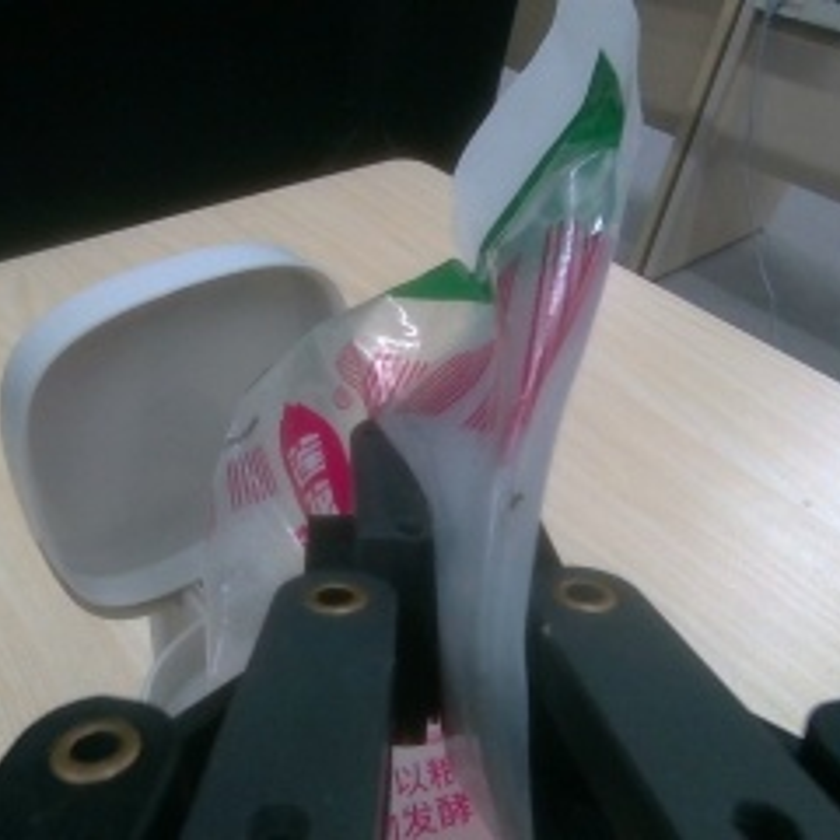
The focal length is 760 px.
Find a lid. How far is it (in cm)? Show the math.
Pixel: (134, 365)
Edge pixels: (52, 566), (218, 250)
Size in the image = √((218 - 52)² + (566 - 250)²) = 357 px
Actual size ≈ 7.0 cm
Depth = focal length · actual size / size in the image = 760 · 7.0 / 357 = 14.9 cm
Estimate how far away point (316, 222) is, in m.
0.530
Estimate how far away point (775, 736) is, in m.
0.055
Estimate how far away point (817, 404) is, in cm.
42.4
